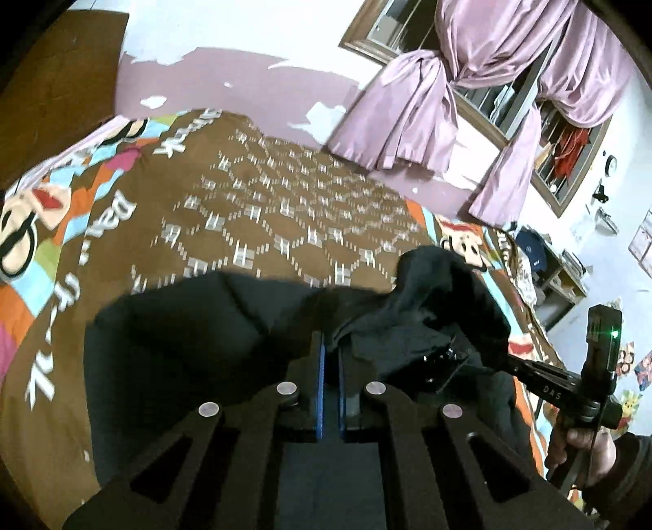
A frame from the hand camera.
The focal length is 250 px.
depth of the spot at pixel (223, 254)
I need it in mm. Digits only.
284

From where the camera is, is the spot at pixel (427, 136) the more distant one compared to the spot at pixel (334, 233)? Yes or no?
yes

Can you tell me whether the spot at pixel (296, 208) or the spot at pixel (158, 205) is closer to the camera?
spot at pixel (158, 205)

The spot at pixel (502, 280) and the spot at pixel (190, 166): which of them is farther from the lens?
spot at pixel (502, 280)

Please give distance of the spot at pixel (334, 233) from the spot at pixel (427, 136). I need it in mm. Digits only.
658

